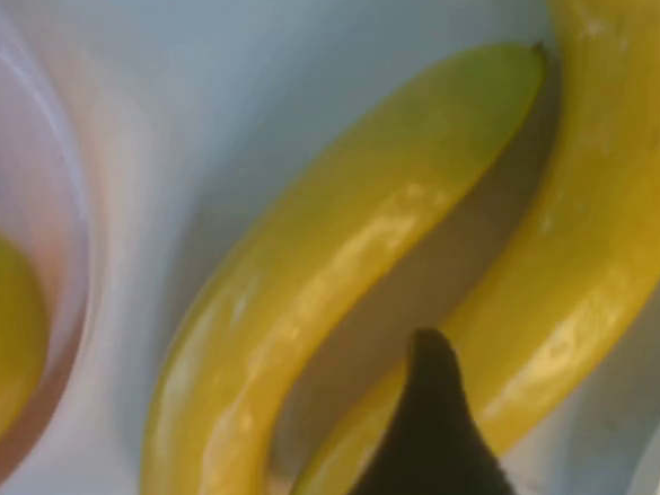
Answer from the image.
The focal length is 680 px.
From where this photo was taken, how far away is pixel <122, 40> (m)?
0.210
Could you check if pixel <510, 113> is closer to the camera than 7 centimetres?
no
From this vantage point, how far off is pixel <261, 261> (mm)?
179
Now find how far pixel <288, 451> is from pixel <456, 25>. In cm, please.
13.8
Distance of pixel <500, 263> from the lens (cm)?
18.0
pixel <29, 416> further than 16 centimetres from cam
yes
